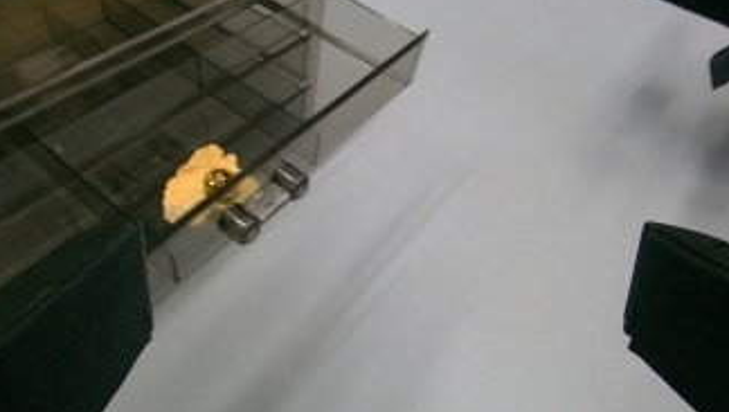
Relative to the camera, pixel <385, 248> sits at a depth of 11 in.
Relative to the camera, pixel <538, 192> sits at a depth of 12 in.
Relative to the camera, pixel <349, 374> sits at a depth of 9 in.
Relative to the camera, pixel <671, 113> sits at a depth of 15 in.
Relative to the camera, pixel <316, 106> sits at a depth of 12 in.
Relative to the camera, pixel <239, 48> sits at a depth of 8 in.
